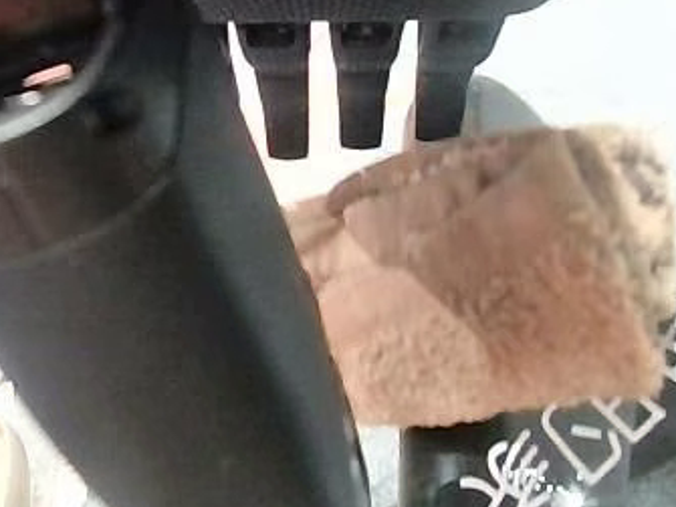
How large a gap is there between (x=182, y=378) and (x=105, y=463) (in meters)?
0.017

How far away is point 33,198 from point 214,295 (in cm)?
2.2

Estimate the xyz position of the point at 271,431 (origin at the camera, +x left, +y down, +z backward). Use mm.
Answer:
(9, 22, -81)

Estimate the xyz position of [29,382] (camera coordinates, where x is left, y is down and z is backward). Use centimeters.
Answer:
(3.4, 1.4, -6.8)

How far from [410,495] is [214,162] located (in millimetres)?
149

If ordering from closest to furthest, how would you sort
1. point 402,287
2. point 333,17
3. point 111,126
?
point 111,126
point 333,17
point 402,287

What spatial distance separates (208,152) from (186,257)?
1.1 centimetres

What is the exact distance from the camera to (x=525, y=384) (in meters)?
0.145

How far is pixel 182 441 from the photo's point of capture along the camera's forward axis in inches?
2.98

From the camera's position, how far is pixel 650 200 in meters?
0.139

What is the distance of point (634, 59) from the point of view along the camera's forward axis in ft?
2.158

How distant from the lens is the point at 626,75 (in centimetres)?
65.6

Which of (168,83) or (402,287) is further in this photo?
(402,287)

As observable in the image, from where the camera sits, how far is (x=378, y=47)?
115mm

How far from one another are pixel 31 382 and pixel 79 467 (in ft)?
0.056

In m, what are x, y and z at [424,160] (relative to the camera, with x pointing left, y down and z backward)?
(-0.019, -0.021, -0.136)

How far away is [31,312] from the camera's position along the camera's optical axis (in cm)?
6.0

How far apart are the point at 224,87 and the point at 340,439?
57mm

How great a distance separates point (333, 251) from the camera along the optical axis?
0.147m

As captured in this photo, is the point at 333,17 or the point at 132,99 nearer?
the point at 132,99

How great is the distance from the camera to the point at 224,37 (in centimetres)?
7.3

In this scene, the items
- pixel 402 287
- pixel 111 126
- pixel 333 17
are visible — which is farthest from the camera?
pixel 402 287
